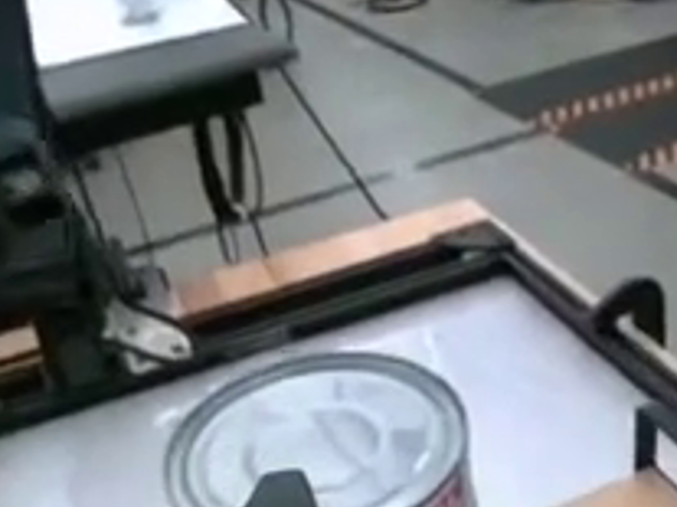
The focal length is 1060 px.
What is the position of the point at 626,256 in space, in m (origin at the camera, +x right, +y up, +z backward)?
(0.773, -0.009, -2.771)

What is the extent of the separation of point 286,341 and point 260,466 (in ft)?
2.034

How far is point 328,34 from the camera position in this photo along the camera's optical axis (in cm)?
522.0

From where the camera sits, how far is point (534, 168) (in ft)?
11.094

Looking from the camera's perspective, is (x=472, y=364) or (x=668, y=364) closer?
(x=668, y=364)

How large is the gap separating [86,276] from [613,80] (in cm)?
348.3

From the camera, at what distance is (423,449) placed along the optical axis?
0.284 m

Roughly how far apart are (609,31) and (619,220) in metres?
1.858

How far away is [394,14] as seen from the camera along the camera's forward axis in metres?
5.338

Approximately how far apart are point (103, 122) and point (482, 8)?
4.242 metres

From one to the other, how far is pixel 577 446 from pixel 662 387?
0.082 meters

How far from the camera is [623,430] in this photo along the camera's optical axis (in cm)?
71.6

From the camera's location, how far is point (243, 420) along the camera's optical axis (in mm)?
309

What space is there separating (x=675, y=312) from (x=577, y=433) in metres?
1.868

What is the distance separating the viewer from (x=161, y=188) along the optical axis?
127.70 inches

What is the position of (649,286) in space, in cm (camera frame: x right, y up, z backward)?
(25.0, -2.6, -82.7)

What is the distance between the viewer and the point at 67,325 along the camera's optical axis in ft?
2.806

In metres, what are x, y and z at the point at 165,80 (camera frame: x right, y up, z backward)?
(-0.185, 0.187, -1.200)

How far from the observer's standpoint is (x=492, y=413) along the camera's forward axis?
76.6 cm
